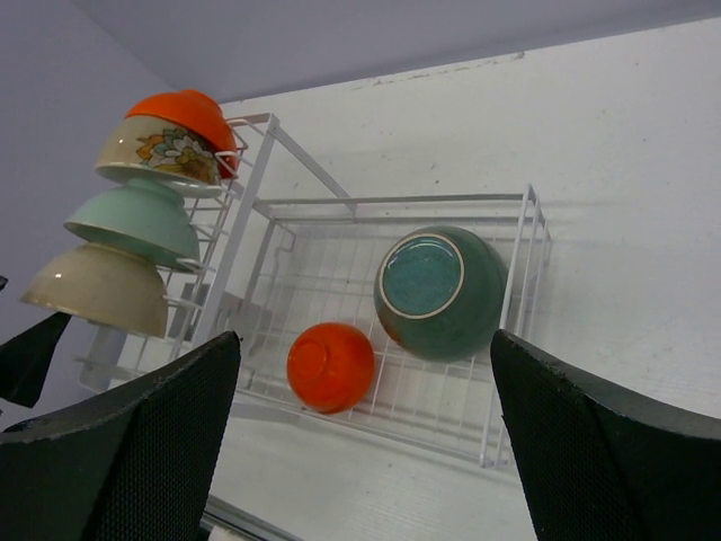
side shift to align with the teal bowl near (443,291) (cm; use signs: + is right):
+7
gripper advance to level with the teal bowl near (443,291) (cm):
19
